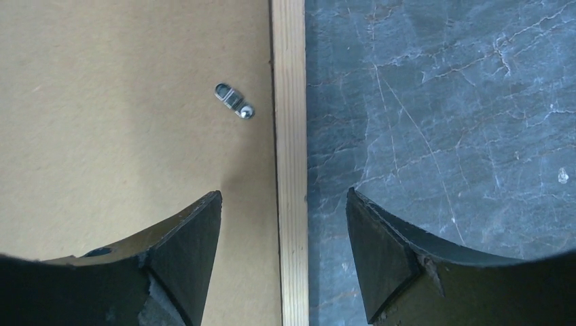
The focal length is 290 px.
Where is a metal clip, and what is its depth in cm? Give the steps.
Location: (229, 95)
Opposite edges: (217, 85), (252, 116)
Size in the image = sqrt((252 - 217)^2 + (116 - 85)^2) = 47 px
True size: about 2.4 cm
Depth = focal length * true size / size in the image = 290 * 2.4 / 47 = 14.8 cm
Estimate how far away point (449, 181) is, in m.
0.175
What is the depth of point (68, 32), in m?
0.144
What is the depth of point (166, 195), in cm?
16.2
